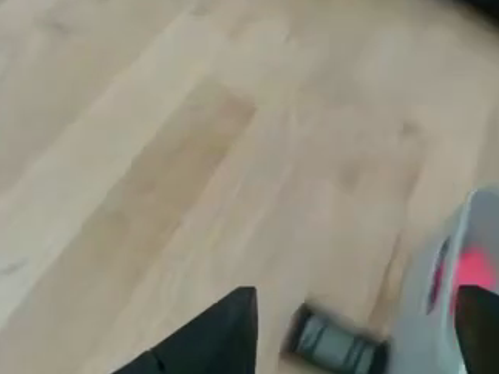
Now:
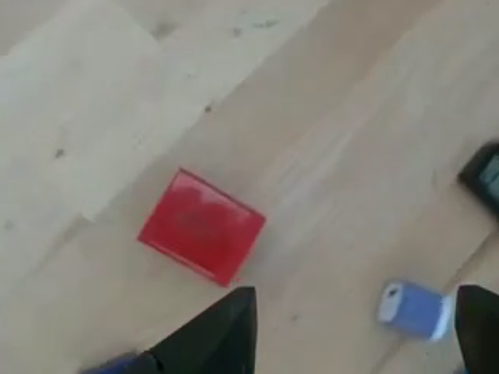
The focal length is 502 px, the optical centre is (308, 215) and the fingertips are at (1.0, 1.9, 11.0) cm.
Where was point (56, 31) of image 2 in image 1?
out of view
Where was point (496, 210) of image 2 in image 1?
[337, 373]
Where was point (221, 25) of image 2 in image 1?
out of view
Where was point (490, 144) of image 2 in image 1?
[300, 309]
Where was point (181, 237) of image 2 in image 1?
out of view
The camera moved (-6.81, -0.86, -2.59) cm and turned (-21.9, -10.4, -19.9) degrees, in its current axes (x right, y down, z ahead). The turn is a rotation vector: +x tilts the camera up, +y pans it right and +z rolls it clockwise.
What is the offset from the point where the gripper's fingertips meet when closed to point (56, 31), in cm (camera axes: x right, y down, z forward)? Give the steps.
In image 1: out of view, so can't triangulate
Depth ≈ 26.6 cm
Right of the camera ≈ -13.5 cm
Down from the camera ≈ -9.8 cm
From the fingertips = (right, down, depth) - fingertips = (-13.5, -9.8, 26.6) - (1.0, 1.9, 11.0) = (-14.5, -11.7, 15.6) cm
Between the fingers? no
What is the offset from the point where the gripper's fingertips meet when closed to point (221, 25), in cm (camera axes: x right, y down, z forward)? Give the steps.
In image 1: out of view, so can't triangulate
Depth ≈ 29.2 cm
Right of the camera = (x - centre x) · depth / focal length = (221 - 308) · 29.2 / 502 = -5.1 cm
Down from the camera = (y - centre y) · depth / focal length = (25 - 215) · 29.2 / 502 = -11.1 cm
From the fingertips = (right, down, depth) - fingertips = (-5.1, -11.1, 29.2) - (1.0, 1.9, 11.0) = (-6.1, -13.0, 18.2) cm
Between the fingers? no
